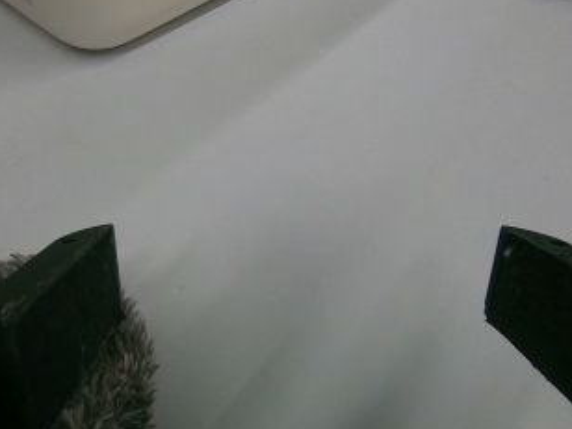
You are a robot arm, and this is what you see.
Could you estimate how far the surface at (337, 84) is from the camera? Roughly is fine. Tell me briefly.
The surface at (337, 84) sits 23 cm from the camera.

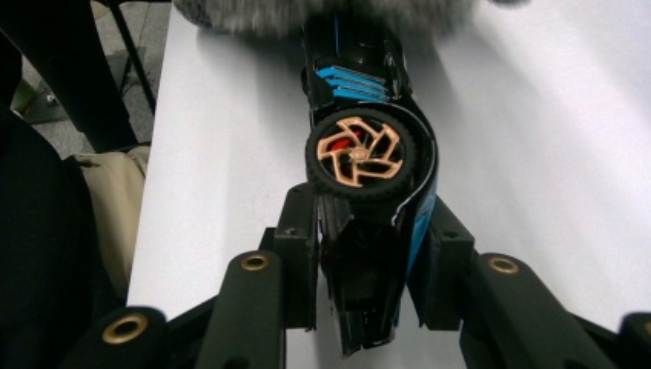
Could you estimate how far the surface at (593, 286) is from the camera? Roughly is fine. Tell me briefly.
The surface at (593, 286) sits 11 cm from the camera.

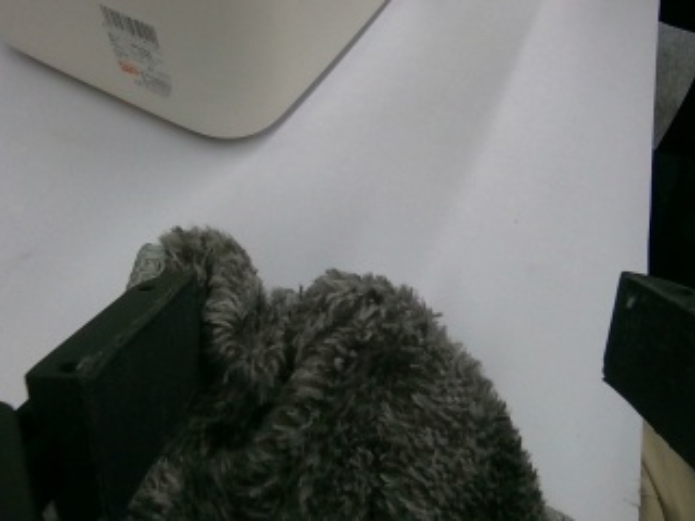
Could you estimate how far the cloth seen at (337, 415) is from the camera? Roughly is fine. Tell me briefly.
The cloth seen at (337, 415) sits 11 cm from the camera.

